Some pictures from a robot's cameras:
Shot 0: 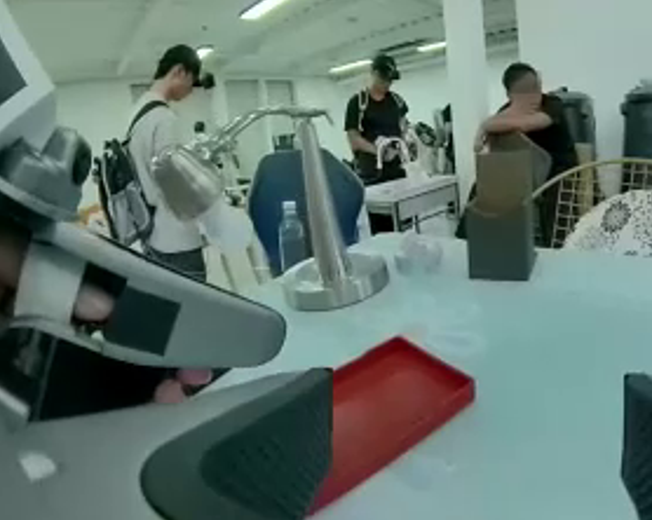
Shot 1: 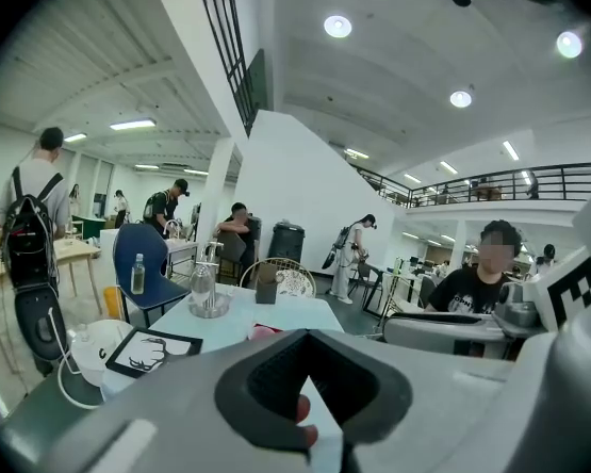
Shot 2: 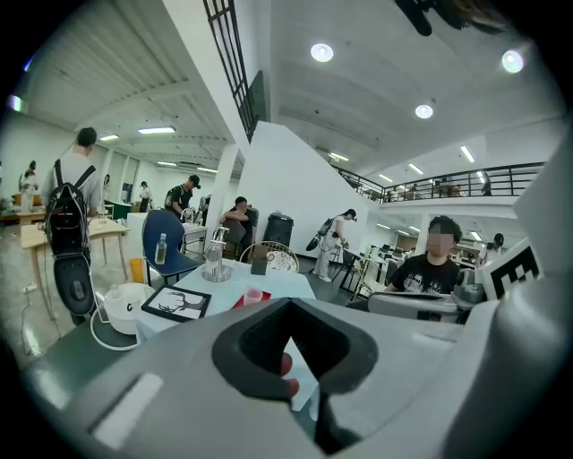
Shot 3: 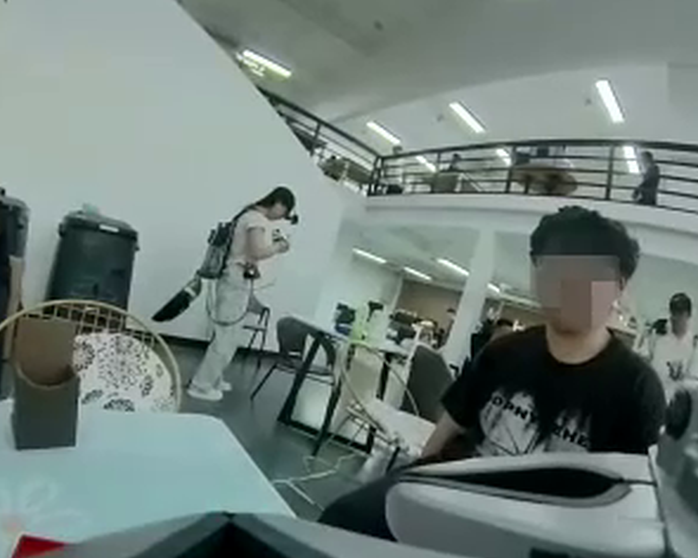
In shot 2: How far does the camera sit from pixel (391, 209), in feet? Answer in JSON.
{"estimate_ft": 13.4}

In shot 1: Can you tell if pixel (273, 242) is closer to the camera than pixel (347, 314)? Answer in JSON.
{"estimate": false}

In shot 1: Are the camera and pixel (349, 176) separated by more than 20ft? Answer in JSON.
{"estimate": false}

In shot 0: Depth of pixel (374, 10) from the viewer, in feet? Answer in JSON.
{"estimate_ft": 12.1}

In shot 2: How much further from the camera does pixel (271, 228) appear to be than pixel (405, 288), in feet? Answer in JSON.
{"estimate_ft": 6.7}

